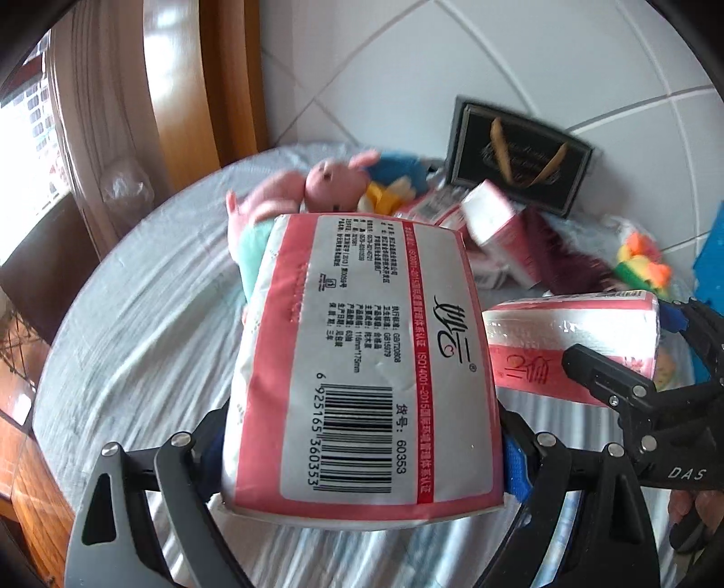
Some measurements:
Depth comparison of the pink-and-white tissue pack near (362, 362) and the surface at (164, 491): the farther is the pink-and-white tissue pack near (362, 362).
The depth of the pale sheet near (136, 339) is 24.7 cm.
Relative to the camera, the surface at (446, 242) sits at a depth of 10.9 cm.
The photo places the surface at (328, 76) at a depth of 51.3 cm.
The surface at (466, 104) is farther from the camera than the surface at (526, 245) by 11.0 cm.
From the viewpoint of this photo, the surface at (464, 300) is 9.5 cm away.
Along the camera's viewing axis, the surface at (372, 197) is 29.8 cm out.
